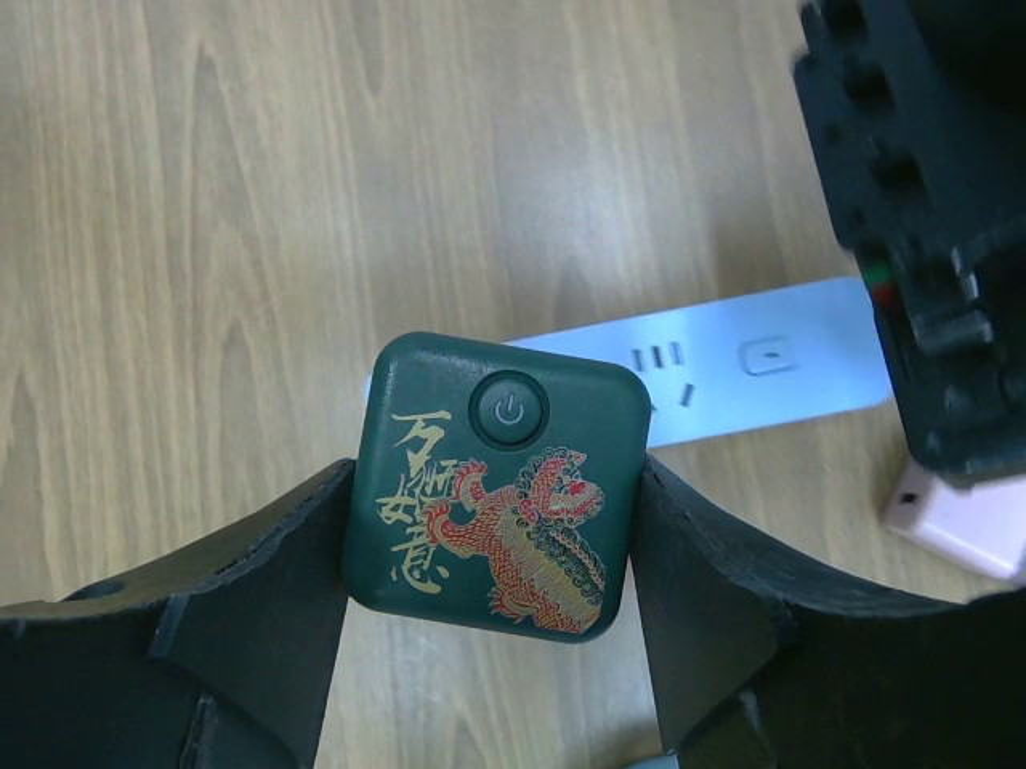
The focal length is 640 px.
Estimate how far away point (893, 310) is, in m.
0.104
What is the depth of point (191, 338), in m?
0.254
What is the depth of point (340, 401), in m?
0.246
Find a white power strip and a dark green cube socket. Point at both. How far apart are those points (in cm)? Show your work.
White power strip: pixel (789, 353), depth ≈ 20.7 cm
Dark green cube socket: pixel (504, 452), depth ≈ 12.6 cm
Offset in the image plane ≈ 9.5 cm
Depth offset = 20.7 - 12.6 = 8.1 cm
Distance = √(offset in the image plane² + depth offset²) = √(9.5² + 8.1²) = 12.5 cm
